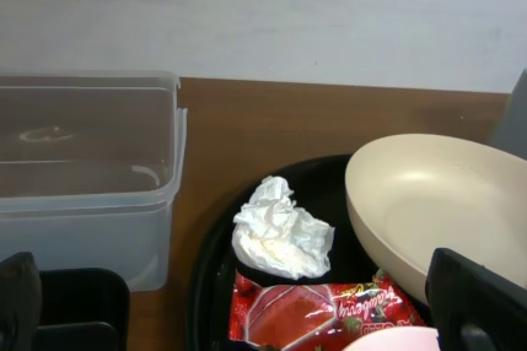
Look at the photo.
how wide would u say the tissue near (283, 239) is
=> 7.6 cm.
